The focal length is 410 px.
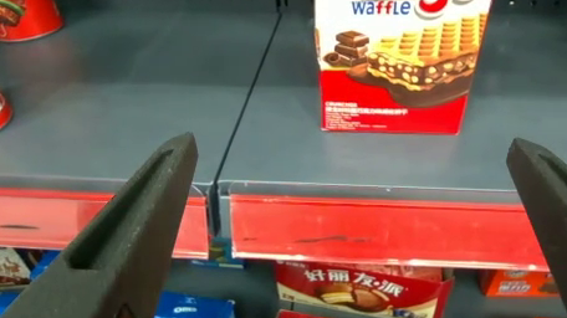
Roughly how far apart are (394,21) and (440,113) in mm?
75

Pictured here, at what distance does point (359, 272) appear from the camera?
1.828ft

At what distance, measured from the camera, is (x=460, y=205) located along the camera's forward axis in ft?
0.764

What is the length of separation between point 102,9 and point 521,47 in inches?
19.20

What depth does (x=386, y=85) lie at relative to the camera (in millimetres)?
265

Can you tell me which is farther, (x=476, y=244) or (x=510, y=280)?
(x=510, y=280)

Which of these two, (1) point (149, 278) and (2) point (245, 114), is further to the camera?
(2) point (245, 114)

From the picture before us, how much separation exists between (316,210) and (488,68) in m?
0.222

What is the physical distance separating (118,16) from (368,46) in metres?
0.371

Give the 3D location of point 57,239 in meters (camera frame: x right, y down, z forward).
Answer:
(-0.150, 0.054, 0.288)

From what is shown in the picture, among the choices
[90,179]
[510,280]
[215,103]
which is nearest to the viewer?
[90,179]

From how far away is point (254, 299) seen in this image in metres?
0.655

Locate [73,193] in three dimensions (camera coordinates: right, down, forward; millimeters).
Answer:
(-136, 23, 281)

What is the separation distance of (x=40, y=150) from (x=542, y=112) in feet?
1.228

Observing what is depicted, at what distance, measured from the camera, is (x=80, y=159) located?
297 millimetres

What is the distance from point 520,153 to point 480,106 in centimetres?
21.8

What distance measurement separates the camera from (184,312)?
0.520 meters

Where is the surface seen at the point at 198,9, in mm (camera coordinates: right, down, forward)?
(-103, -184, 511)

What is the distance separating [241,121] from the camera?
31.7 cm

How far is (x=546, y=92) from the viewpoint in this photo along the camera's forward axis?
0.313 m

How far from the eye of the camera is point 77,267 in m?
0.079

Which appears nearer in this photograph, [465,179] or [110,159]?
[465,179]

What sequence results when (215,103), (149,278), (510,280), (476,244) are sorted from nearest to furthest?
(149,278) → (476,244) → (215,103) → (510,280)
